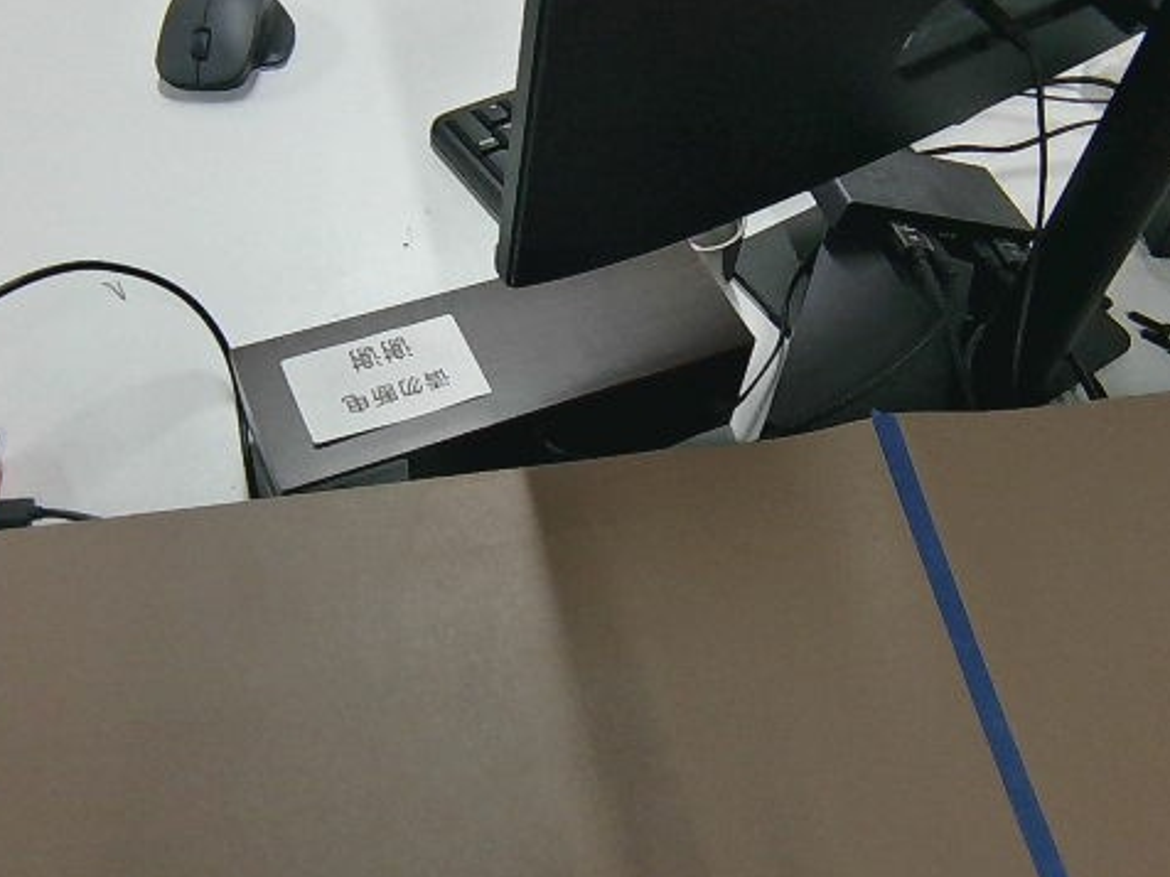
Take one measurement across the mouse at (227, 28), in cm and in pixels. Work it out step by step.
True size ≈ 7.9 cm
Opposite edges: (160, 28), (293, 28)
Size in pixels = 293 - 160 = 133 px
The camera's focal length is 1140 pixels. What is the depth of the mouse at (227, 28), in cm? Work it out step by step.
Distance = focal length · true size / size in pixels = 1140 · 7.9 / 133 = 67.7 cm
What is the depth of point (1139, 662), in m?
0.423
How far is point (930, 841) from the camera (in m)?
0.374
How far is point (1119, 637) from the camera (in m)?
0.428
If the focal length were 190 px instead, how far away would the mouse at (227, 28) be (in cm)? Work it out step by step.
Distance = focal length · true size / size in pixels = 190 · 7.9 / 133 = 11.3 cm
